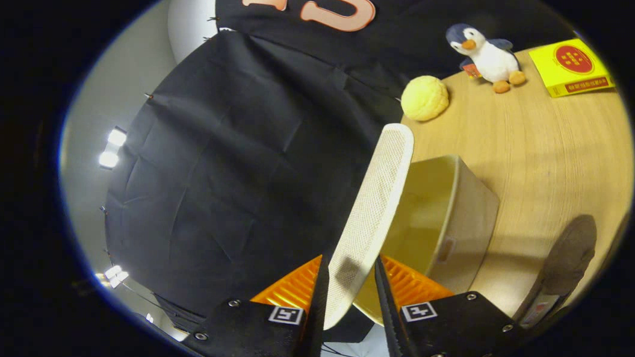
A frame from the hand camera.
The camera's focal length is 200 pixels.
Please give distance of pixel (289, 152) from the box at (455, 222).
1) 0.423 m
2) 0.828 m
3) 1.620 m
2)
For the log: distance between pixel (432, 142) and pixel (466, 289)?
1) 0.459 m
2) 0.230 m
1)
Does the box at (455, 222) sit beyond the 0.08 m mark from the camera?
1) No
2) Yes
2)
